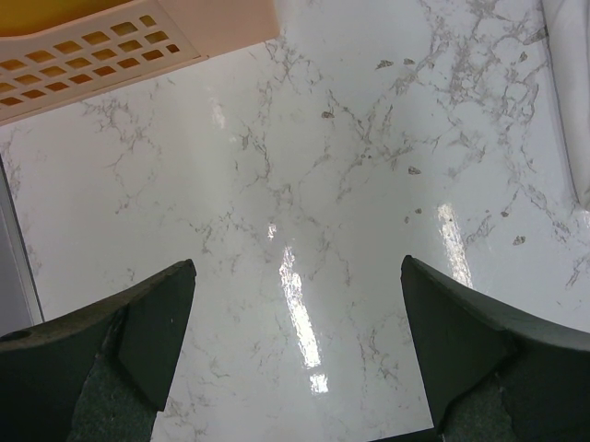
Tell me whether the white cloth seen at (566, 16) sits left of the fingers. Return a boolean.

false

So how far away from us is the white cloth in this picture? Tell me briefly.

28.0cm, roughly.

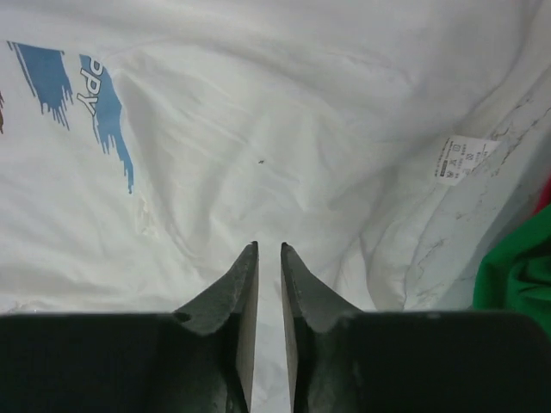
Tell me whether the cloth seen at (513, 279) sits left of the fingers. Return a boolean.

false

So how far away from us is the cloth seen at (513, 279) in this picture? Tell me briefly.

15.9cm, roughly.

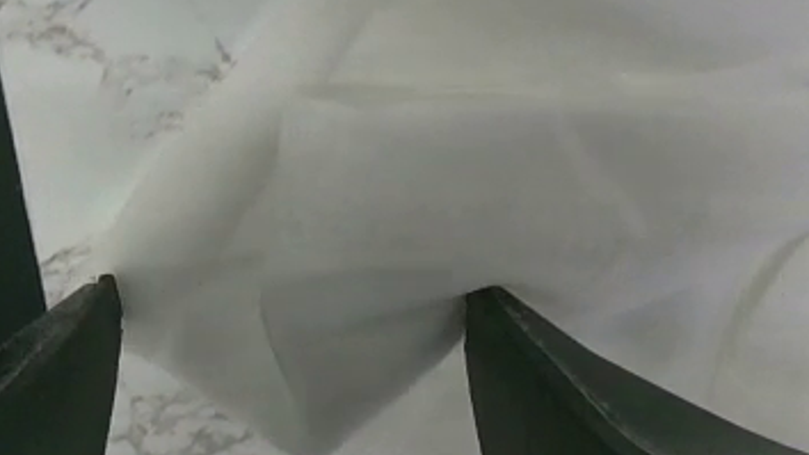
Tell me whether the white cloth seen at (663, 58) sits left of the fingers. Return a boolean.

false

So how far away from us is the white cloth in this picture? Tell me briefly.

13.9cm, roughly.

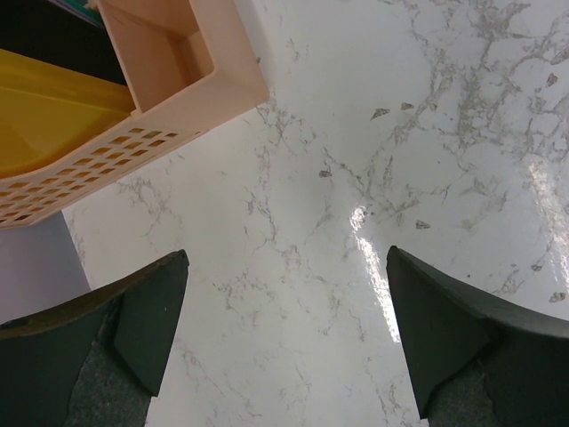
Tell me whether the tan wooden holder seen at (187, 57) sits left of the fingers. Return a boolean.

true

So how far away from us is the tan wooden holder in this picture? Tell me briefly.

30.7cm, roughly.

